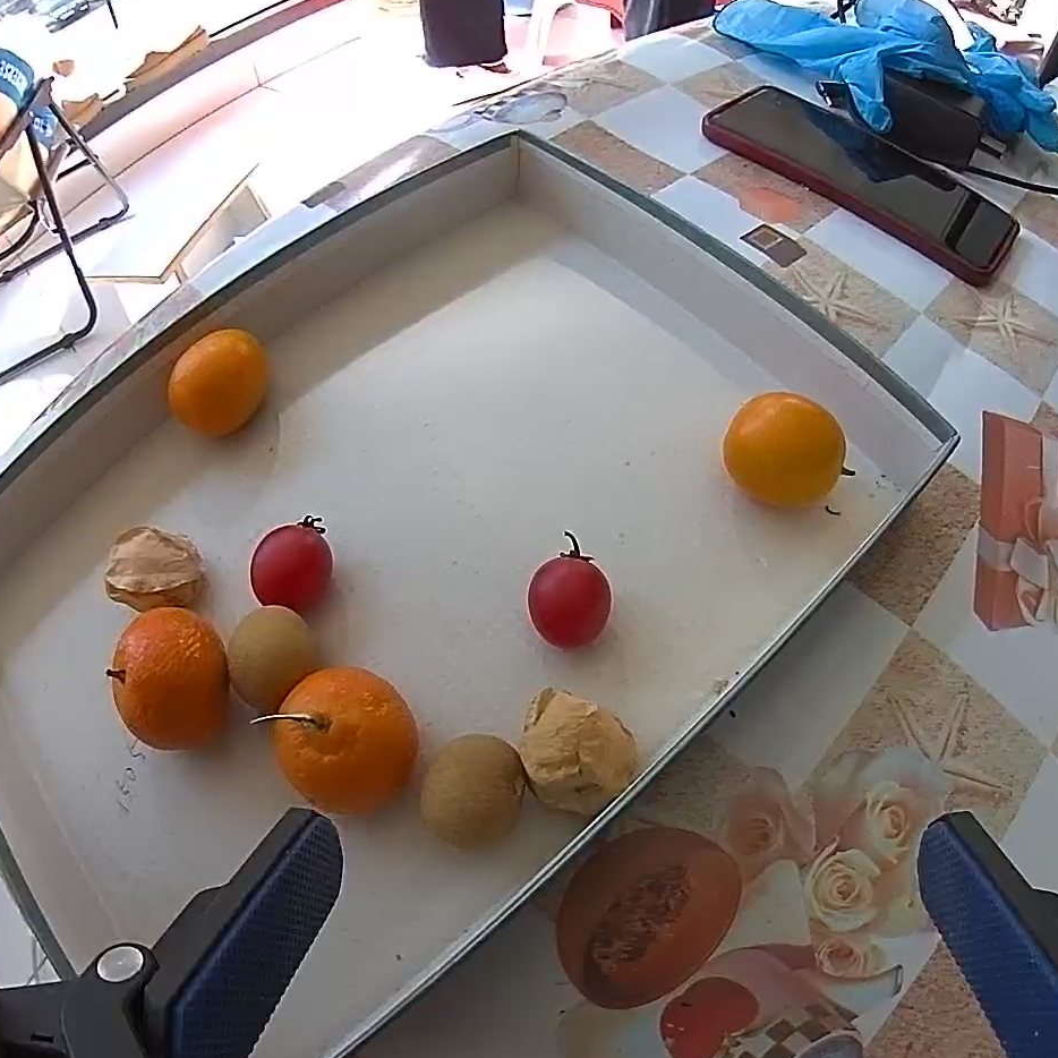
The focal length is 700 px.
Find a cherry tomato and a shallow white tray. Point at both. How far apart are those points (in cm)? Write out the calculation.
Cherry tomato: at (565, 599), depth ≈ 17.6 cm
Shallow white tray: at (509, 353), depth ≈ 22.4 cm
Gap across the image ≈ 8.9 cm
Depth gap = 22.4 - 17.6 = 4.8 cm
Total distance = √(gap across the image² + depth gap²) = √(8.9² + 4.8²) = 10.1 cm
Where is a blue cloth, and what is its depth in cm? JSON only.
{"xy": [1013, 93], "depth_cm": 29.0}
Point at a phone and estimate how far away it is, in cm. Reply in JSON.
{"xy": [799, 139], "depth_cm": 28.2}
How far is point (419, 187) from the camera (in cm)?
21.9
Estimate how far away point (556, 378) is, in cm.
22.2
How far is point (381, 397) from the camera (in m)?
0.214
